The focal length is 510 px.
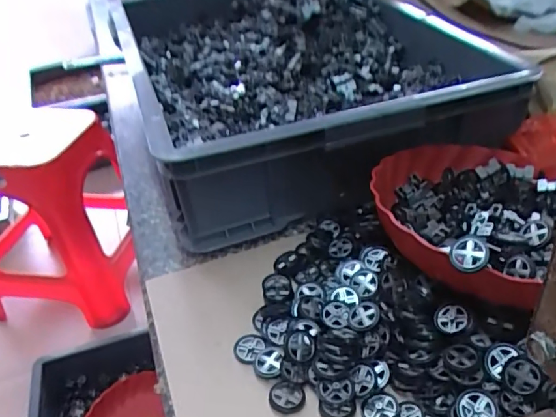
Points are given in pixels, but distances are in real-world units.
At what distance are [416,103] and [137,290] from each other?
1.15 meters

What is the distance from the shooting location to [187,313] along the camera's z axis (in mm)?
468

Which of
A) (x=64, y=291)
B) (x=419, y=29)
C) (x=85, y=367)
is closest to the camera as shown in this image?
(x=419, y=29)

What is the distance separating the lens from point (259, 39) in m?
0.85

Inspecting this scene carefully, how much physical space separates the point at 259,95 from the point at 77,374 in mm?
829

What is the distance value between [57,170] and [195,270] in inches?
35.36

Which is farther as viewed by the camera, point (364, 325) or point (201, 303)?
point (201, 303)

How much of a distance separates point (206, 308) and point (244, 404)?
10.3cm

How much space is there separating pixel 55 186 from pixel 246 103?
765 millimetres

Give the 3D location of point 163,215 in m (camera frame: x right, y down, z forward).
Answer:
(-0.128, 0.008, 0.593)

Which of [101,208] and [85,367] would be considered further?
[101,208]

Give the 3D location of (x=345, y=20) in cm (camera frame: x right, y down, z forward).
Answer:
(11.2, -31.2, 84.7)

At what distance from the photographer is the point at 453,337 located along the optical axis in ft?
1.27

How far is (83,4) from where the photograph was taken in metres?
2.50

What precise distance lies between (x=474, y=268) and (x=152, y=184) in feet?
1.37

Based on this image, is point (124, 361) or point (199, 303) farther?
point (124, 361)

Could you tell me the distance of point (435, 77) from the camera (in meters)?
0.69

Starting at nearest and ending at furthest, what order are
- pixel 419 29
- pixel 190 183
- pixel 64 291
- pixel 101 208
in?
1. pixel 190 183
2. pixel 419 29
3. pixel 64 291
4. pixel 101 208

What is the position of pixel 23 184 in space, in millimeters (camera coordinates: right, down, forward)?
(-579, -55, 1221)

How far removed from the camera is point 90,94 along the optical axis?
239.4 centimetres

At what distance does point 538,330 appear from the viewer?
16.7cm

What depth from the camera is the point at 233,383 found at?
0.41 m

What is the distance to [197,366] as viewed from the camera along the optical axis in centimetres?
42.3
